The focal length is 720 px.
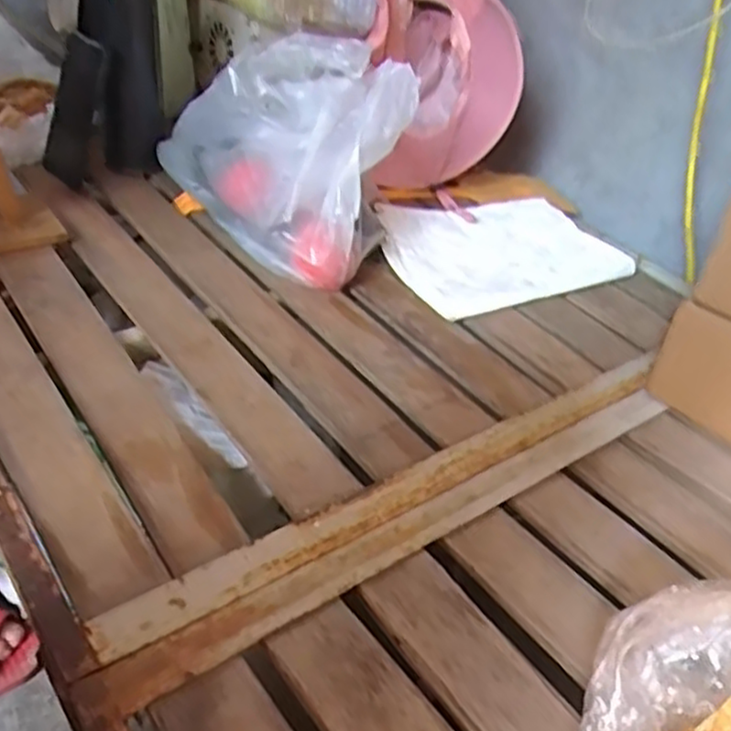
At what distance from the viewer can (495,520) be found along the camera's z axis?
544mm

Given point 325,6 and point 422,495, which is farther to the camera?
point 325,6

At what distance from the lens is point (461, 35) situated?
1.030 metres

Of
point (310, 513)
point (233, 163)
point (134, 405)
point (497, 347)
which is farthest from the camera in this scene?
point (233, 163)

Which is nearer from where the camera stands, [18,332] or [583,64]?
[18,332]

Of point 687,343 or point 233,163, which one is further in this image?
point 233,163

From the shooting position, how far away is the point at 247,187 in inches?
30.74

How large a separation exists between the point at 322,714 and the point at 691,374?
17.96 inches

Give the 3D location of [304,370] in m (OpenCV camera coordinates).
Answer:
(-0.056, 0.005, 0.661)

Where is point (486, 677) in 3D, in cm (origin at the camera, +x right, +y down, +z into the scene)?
(7.3, 18.8, 43.6)

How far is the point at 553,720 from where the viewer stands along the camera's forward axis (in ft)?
1.344

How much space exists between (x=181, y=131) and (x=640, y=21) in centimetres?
64.4

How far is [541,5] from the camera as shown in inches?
44.68

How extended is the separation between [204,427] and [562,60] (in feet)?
2.761

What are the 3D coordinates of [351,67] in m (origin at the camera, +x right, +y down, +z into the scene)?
(-0.015, -0.308, 0.750)

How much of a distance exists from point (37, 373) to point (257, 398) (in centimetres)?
18.8

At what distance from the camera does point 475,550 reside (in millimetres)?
519

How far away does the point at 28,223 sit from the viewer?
746mm

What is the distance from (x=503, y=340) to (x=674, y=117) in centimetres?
48.4

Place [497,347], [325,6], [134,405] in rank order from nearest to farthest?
1. [134,405]
2. [497,347]
3. [325,6]

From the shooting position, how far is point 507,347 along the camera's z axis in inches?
28.69

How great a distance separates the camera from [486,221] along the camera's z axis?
3.079 feet

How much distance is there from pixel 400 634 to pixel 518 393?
0.937ft
